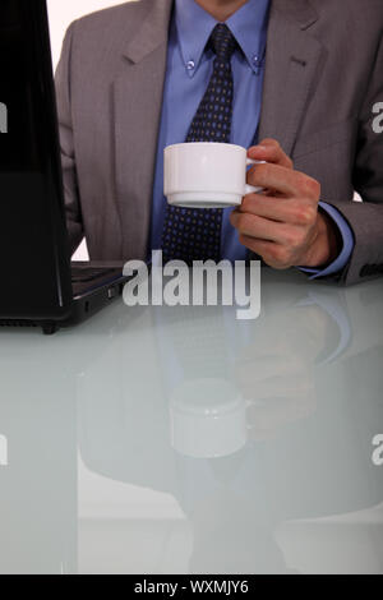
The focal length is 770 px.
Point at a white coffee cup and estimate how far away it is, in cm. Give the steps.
Location: (207, 175)
Edges: (165, 174), (261, 188)
Size in pixels = √((261 − 165)² + (188 − 174)²) = 97 px
True size ≈ 8.3 cm
Distance from the camera = focal length × true size ÷ size in pixels = 770 × 8.3 ÷ 97 = 65.9 cm
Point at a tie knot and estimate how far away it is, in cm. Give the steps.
Location: (222, 42)
Edges: (218, 23), (227, 61)
Size in pixels = √((227 − 218)² + (61 − 23)²) = 39 px
True size ≈ 5.0 cm
Distance from the camera = focal length × true size ÷ size in pixels = 770 × 5.0 ÷ 39 = 98.7 cm
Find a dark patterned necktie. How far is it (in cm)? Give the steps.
Location: (206, 128)
Edges: (188, 263), (226, 26)
Size in pixels = √((226 − 188)² + (263 − 26)²) = 240 px
True size ≈ 30.3 cm
Distance from the camera = focal length × true size ÷ size in pixels = 770 × 30.3 ÷ 240 = 97.2 cm
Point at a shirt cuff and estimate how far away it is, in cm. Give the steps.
Location: (345, 249)
Edges: (327, 276), (341, 215)
Size in pixels = √((341 − 327)² + (276 − 215)²) = 63 px
True size ≈ 6.3 cm
Distance from the camera = focal length × true size ÷ size in pixels = 770 × 6.3 ÷ 63 = 77.0 cm
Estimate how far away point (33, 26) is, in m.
0.53
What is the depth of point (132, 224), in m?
1.02
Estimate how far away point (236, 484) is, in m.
0.45
